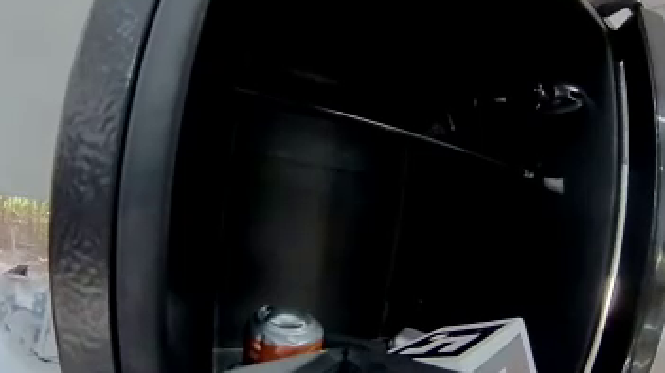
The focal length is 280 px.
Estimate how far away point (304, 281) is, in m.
0.417
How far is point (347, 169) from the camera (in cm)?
43.2
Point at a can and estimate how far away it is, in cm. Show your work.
Location: (283, 334)
Opposite edges: (249, 334), (323, 334)
Apparent size = 323 - 249 = 74 px
Actual size ~ 5.7 cm
Distance from the camera = focal length * actual size / apparent size = 280 * 5.7 / 74 = 21.6 cm
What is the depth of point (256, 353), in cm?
19.8
